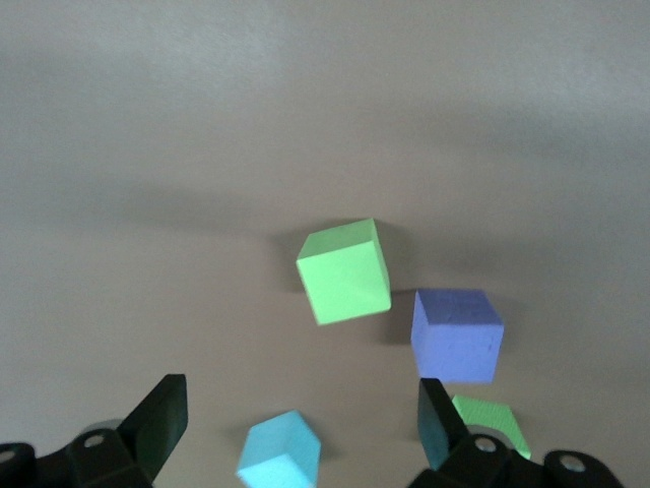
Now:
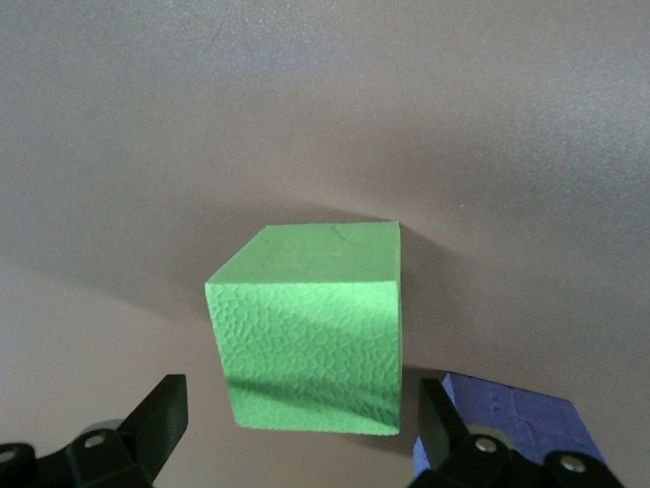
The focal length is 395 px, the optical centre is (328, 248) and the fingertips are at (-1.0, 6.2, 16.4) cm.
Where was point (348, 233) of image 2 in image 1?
[349, 228]
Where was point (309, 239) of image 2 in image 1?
[331, 235]
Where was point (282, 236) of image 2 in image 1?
[318, 237]
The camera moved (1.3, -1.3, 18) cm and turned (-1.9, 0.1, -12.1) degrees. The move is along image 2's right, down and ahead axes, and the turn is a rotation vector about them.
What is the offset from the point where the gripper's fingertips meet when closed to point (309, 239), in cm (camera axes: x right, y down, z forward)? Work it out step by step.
In image 1: (331, 235)
Lens distortion: small
Without the rotation = (331, 235) rotated by (1.9, -0.1, 12.1) degrees = (334, 223)
Parallax in x = 334 - 309 = 25 px
Pixels from centre = 334 - 328 = 6 px
Depth = (focal length · move right - pixels from centre · move ahead) / parallax = (395 · 1.3 - 6 · 18) / 25 = (513.5 - 108) / 25 = 405.5 / 25 = 16.2 cm
Right of the camera = (x - centre x) · depth / focal length = (309 - 328) · 16.2 / 395 = -0.8 cm
Down from the camera = (y - centre y) · depth / focal length = (239 - 248) · 16.2 / 395 = -0.4 cm
Offset = (right, down, depth) - fingertips = (-0.8, -0.4, 16.2) - (-1.0, 6.2, 16.4) = (0.2, -6.6, -0.2) cm
Would closing now pinch that exact spot? no
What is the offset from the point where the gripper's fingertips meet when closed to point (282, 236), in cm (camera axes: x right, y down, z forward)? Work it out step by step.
In image 1: (318, 237)
Lens distortion: small
Without the rotation = (318, 237) rotated by (1.9, -0.1, 12.1) degrees = (321, 222)
Parallax in x = 321 - 282 = 39 px
Pixels from centre = 321 - 328 = -7 px
Depth = (focal length · move right - pixels from centre · move ahead) / parallax = (395 · 1.3 - (-7) · 18) / 39 = (513.5 - (-126)) / 39 = 639.5 / 39 = 16.4 cm
Right of the camera = (x - centre x) · depth / focal length = (282 - 328) · 16.4 / 395 = -1.9 cm
Down from the camera = (y - centre y) · depth / focal length = (236 - 248) · 16.4 / 395 = -0.5 cm
Offset = (right, down, depth) - fingertips = (-1.9, -0.5, 16.4) - (-1.0, 6.2, 16.4) = (-0.9, -6.7, 0.0) cm
Would closing now pinch that exact spot? no
